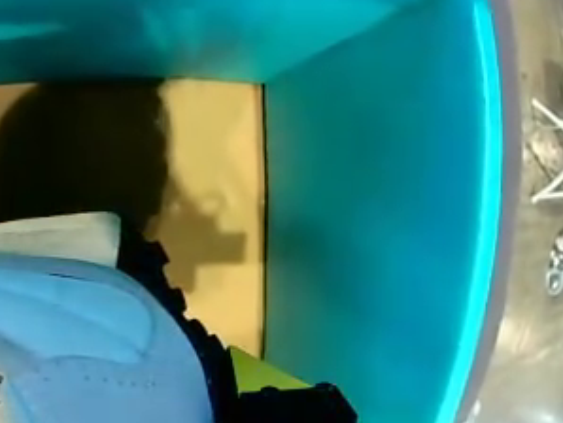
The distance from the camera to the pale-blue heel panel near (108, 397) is 2.5 inches.
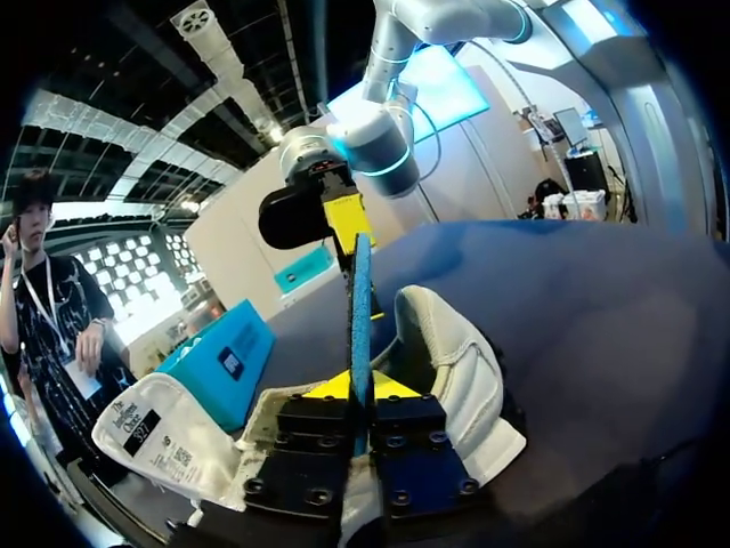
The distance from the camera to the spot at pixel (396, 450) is 2.5 inches.
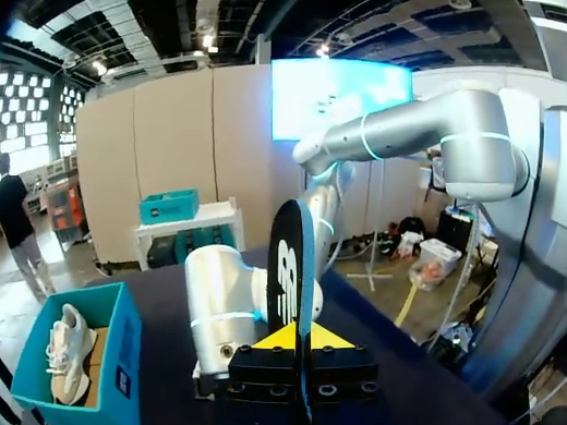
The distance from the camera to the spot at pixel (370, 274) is 78.7 inches.
